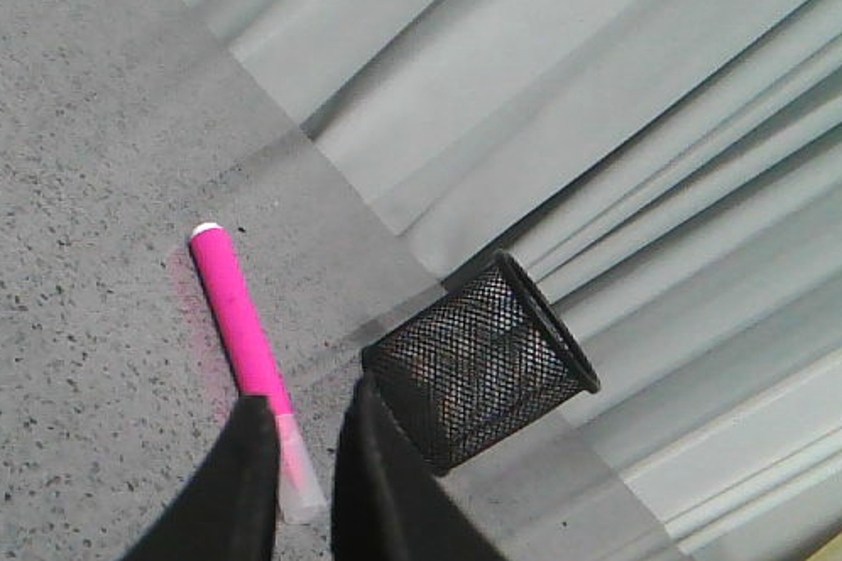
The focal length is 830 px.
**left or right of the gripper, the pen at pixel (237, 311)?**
Left, no doubt.

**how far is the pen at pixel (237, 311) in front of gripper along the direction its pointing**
Around 194 mm forward.

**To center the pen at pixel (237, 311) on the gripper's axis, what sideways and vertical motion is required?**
Move 27 mm left and 76 mm down.

